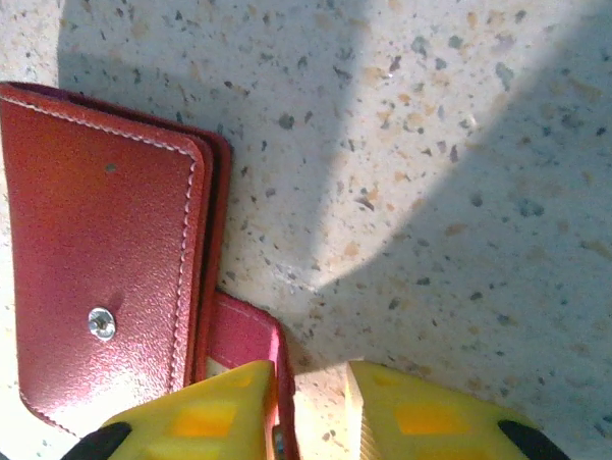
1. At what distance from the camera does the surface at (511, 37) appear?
I'd estimate 6.4 cm.
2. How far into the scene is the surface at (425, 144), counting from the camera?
The camera is 7.4 cm from the surface at (425, 144).
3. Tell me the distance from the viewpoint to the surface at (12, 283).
Close to 16.0 cm.
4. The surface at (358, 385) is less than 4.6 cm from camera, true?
no
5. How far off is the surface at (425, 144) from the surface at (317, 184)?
Around 2.4 cm, point to point.
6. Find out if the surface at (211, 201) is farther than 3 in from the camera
yes
